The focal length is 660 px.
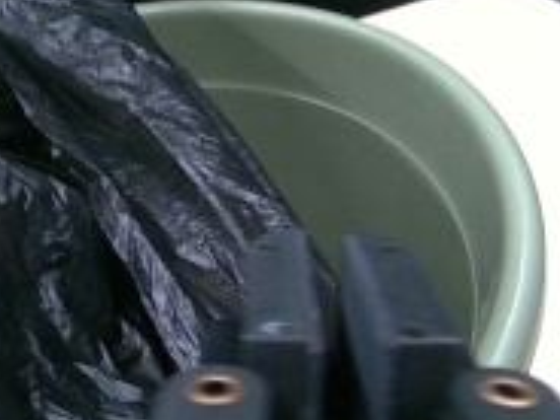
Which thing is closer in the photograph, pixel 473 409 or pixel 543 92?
pixel 473 409

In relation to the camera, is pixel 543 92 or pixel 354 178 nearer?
pixel 354 178

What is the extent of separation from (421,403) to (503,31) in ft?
1.914

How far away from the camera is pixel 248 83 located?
24.9cm

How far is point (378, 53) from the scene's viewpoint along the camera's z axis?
0.685ft

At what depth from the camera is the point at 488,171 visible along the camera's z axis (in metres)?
0.165

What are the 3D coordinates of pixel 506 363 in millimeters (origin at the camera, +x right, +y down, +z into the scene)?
(35, 24, 104)

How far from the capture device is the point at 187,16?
24.0 cm

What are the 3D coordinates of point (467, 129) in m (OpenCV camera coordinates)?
(0.049, -0.021, 0.178)

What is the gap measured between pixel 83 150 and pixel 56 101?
1.9 centimetres

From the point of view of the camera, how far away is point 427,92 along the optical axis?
19.5cm

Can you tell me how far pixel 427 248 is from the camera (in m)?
0.209

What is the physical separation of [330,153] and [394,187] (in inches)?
1.24

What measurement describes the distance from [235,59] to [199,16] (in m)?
0.020

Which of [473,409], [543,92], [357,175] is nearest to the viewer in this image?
[473,409]

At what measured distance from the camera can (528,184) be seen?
155mm

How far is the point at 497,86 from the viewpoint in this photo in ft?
1.750

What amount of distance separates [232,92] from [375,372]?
19.0 centimetres

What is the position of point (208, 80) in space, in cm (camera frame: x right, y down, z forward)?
(-2.7, -4.9, 25.3)

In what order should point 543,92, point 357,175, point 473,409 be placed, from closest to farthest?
point 473,409
point 357,175
point 543,92

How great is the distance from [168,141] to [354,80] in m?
0.081

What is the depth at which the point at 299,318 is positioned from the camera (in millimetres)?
77
